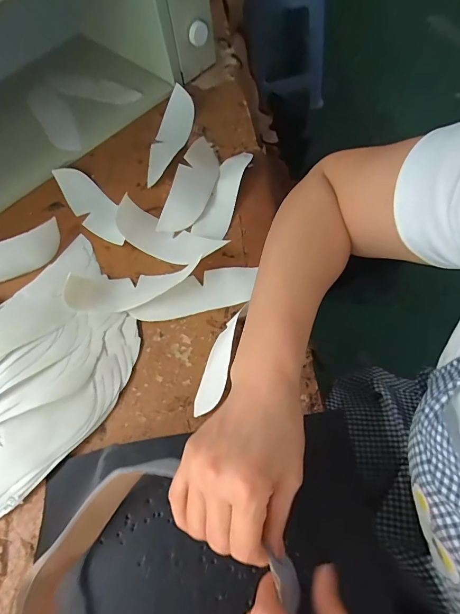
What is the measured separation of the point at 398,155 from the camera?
309mm

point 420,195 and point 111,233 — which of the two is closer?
point 420,195

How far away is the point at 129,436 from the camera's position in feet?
1.325

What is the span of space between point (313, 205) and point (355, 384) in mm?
290

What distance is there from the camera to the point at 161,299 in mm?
474

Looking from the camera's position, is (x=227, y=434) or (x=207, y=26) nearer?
(x=227, y=434)

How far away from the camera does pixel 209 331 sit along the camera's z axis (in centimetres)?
45.2

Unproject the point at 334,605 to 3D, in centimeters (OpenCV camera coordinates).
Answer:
(6.9, 19.6, 24.0)

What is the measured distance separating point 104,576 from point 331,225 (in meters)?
0.383

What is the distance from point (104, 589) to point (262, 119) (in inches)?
46.44

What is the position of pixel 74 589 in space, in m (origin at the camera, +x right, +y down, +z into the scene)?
(-0.140, 0.254, 0.328)

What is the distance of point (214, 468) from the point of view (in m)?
0.231

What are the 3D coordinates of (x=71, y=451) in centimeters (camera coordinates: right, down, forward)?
(-17.1, 15.6, 39.3)

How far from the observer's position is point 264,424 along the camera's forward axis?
24.7 cm

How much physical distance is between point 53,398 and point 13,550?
149 millimetres

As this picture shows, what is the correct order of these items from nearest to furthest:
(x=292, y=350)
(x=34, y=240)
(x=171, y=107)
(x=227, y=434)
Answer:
1. (x=227, y=434)
2. (x=292, y=350)
3. (x=34, y=240)
4. (x=171, y=107)

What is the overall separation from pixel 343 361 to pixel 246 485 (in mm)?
1090

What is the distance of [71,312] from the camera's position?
0.446 m

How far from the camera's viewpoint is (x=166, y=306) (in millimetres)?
470

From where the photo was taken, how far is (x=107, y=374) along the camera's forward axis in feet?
1.374

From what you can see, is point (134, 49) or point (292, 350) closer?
point (292, 350)

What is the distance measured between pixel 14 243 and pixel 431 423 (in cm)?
49.7

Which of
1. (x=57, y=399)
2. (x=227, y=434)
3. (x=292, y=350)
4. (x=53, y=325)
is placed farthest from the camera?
(x=53, y=325)
